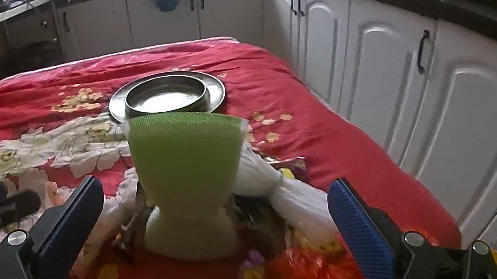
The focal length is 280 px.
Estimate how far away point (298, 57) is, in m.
1.378
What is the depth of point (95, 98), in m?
0.472
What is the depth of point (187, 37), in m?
1.622
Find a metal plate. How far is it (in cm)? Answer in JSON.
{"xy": [174, 93], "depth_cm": 48.7}
